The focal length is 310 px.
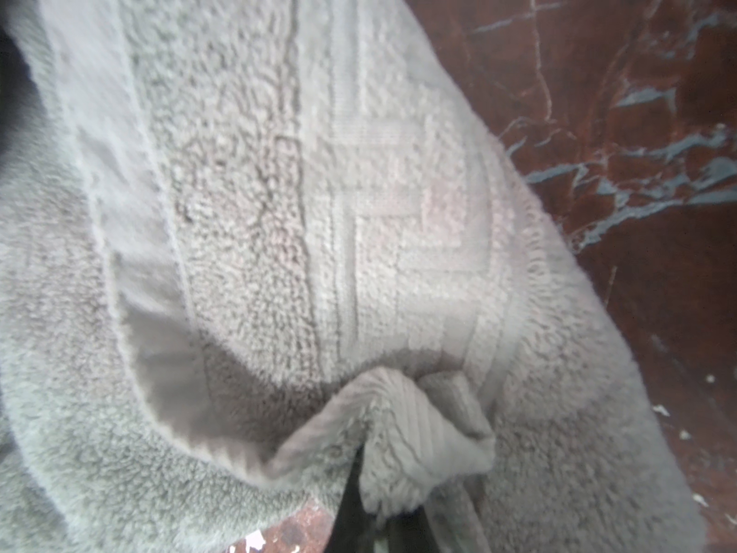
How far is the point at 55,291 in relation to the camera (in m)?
0.081

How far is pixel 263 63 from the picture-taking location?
53 mm

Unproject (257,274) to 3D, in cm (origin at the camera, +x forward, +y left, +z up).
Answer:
(6.5, 2.3, 0.0)

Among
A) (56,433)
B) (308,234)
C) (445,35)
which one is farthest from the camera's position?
(445,35)

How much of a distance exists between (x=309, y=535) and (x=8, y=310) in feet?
0.374

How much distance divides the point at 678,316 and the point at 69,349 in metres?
0.171

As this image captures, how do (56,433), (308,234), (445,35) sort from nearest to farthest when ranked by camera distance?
1. (308,234)
2. (56,433)
3. (445,35)

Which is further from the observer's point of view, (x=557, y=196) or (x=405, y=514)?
(x=557, y=196)

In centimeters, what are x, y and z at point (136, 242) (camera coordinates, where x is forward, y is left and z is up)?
(6.6, 4.8, 0.7)

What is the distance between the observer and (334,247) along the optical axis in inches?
2.45

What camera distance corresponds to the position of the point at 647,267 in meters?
0.094

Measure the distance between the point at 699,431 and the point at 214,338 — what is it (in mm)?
142

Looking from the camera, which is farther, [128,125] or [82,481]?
[82,481]

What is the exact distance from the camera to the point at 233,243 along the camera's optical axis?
0.063 meters

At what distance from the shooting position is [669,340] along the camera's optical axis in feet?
0.306

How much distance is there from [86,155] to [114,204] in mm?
11

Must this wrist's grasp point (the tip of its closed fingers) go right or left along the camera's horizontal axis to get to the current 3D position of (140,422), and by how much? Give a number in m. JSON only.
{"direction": "left", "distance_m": 0.058}

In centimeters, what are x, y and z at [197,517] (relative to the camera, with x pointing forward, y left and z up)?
(8.4, 4.6, -6.0)

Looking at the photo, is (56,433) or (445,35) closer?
(56,433)

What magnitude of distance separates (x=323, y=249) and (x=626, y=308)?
0.097 m

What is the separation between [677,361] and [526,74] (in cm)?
9.6

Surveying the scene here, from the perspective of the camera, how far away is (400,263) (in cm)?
6.3

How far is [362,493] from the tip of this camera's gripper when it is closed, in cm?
2.5

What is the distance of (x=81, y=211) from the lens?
0.256 ft

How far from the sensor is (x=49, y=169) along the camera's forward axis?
0.077m

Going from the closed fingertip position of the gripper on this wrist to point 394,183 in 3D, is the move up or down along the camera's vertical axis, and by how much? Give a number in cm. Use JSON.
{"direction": "up", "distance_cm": 6.7}

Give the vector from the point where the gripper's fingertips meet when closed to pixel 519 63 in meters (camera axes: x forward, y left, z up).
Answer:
(0.004, -0.047, 0.115)
